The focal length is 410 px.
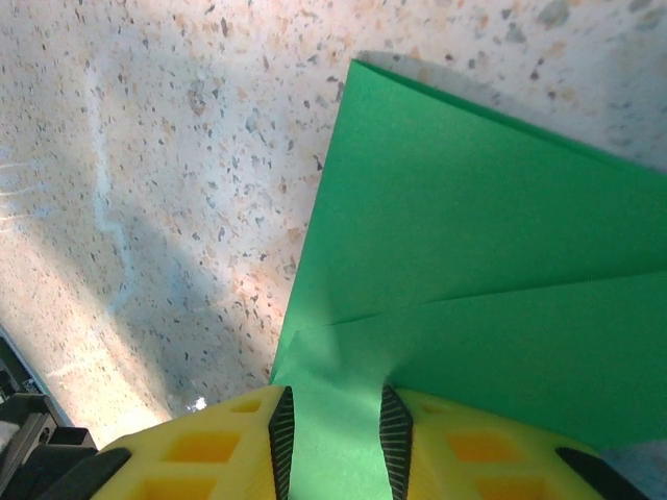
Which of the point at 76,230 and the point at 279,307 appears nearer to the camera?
the point at 279,307

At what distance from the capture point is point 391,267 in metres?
0.08

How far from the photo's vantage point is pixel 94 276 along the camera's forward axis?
19.0 centimetres

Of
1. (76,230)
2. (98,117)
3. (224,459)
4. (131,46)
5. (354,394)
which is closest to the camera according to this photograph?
(224,459)

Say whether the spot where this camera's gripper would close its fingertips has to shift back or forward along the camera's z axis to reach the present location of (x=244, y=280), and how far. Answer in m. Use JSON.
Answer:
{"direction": "forward", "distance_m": 0.022}

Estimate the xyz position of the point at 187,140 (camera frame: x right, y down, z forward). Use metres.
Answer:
(-0.041, -0.032, 0.113)

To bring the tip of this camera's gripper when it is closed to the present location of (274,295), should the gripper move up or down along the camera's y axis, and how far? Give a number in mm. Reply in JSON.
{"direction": "up", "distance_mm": 24}

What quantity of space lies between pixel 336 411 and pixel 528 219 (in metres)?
0.07

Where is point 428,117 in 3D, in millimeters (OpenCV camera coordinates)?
(15, -23, 67)

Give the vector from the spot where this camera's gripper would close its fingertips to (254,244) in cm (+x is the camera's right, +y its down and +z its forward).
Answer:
(-2.2, -3.7, 1.4)

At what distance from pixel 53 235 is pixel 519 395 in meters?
0.23

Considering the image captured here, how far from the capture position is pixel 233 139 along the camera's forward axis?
0.10 metres

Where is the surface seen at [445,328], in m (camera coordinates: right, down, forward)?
(0.020, 0.014, 0.075)

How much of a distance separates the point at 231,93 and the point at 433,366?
0.250ft

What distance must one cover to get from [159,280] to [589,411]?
0.14 m

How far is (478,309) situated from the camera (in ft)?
0.23

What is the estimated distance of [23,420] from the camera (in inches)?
5.17

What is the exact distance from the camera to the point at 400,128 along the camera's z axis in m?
0.07

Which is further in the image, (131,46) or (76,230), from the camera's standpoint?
(76,230)

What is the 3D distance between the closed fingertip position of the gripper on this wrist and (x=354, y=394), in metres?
0.004

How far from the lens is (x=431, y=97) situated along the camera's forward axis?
0.07 meters

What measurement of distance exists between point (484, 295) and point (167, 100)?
0.323 feet

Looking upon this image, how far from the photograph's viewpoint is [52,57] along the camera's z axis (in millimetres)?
152

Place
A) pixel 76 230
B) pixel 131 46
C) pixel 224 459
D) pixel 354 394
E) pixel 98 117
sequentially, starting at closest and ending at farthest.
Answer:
pixel 224 459 → pixel 354 394 → pixel 131 46 → pixel 98 117 → pixel 76 230

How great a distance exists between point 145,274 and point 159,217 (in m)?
0.03

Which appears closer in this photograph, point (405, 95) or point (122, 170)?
point (405, 95)

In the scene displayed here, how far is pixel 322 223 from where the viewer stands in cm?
8.9
